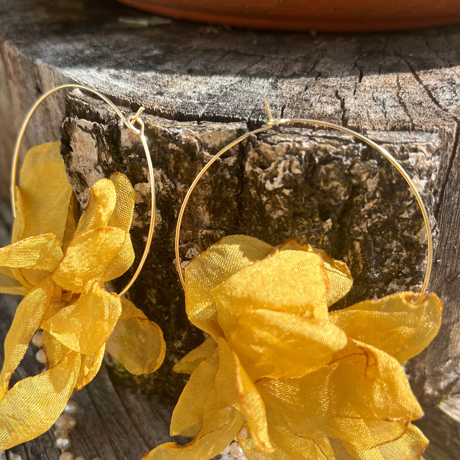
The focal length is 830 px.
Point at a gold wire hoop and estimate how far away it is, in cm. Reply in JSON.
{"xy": [323, 125], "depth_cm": 19.2}
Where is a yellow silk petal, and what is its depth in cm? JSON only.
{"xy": [342, 392], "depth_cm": 18.7}
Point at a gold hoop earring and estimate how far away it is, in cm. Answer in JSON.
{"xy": [296, 363], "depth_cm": 18.0}
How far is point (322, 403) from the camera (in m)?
0.188
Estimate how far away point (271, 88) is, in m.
0.211
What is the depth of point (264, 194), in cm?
19.7
